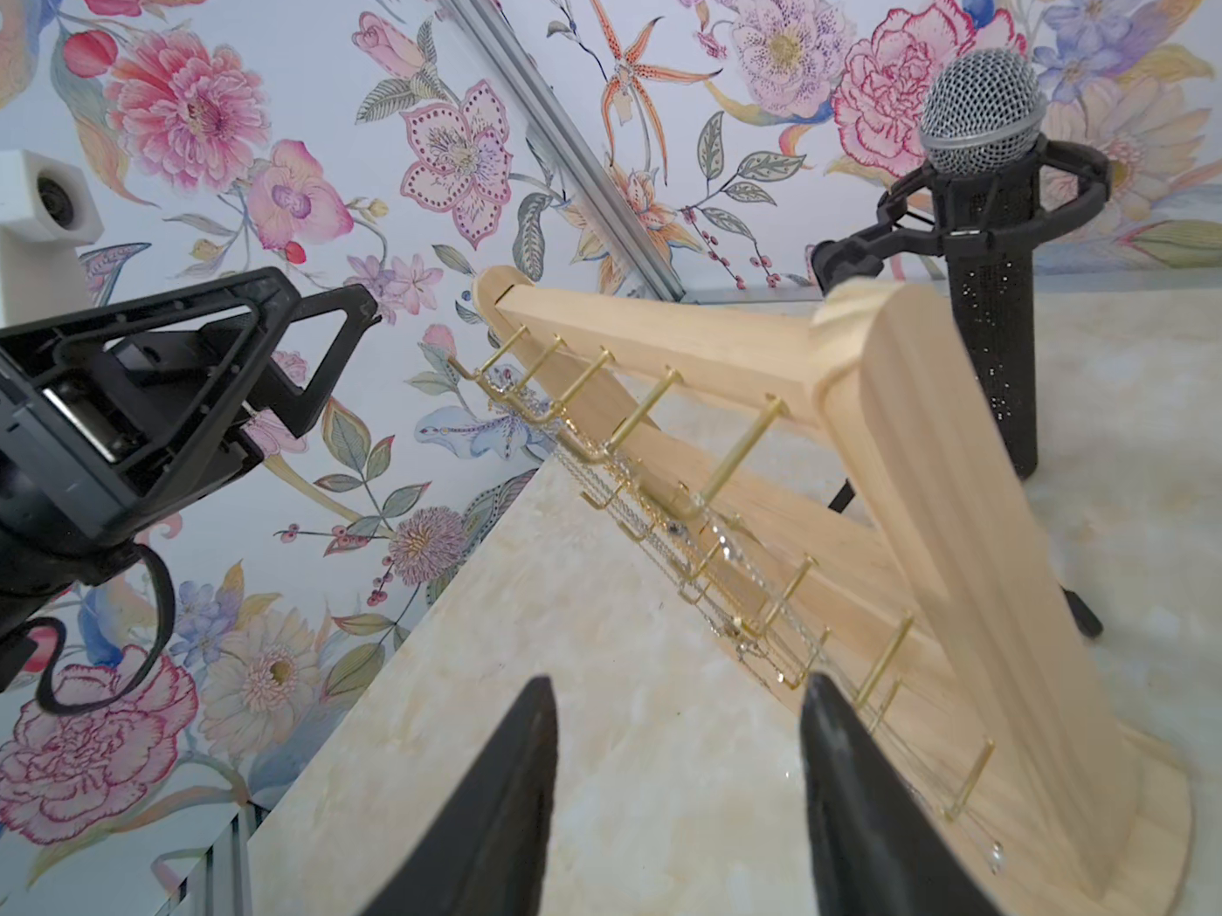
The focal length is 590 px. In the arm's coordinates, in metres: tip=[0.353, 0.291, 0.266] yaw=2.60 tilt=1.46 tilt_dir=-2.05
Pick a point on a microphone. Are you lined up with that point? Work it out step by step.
Microphone: pixel (984, 109)
Where the gripper would land if it went straight down: below the image
Offset right in the image ≈ 0.134 m
Offset up in the image ≈ 0.216 m
Image right, in the arm's axes = (cos(yaw), sin(yaw)) = (cos(2.60), sin(2.60)) = (-0.857, 0.516)
Image up, in the arm's axes = (-sin(yaw), cos(yaw)) = (-0.516, -0.857)
Move = offset right × image right + offset up × image up = 0.134 × (-0.857, 0.516) + 0.216 × (-0.516, -0.857) = (-0.226, -0.116) m
New position = tip + move = (0.353, 0.291) + (-0.226, -0.116) = (0.127, 0.175) m
Distance to move = √((-0.226)² + (-0.116)²) = 0.254 m
Lined up (within 0.02 m)? 0.254 ≥ 0.02, so no
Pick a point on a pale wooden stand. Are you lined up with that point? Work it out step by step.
Pale wooden stand: pixel (932, 608)
Where the gripper would land if it went straight down: below the image
Offset right in the image ≈ 0.038 m
Offset up in the image ≈ 0.030 m
Image right, in the arm's axes = (cos(yaw), sin(yaw)) = (cos(2.60), sin(2.60)) = (-0.857, 0.516)
Image up, in the arm's axes = (-sin(yaw), cos(yaw)) = (-0.516, -0.857)
Move = offset right × image right + offset up × image up = 0.038 × (-0.857, 0.516) + 0.030 × (-0.516, -0.857) = (-0.048, -0.006) m
New position = tip + move = (0.353, 0.291) + (-0.048, -0.006) = (0.305, 0.285) m
Distance to move = √((-0.048)² + (-0.006)²) = 0.048 m
Lined up (within 0.02 m)? 0.048 ≥ 0.02, so no
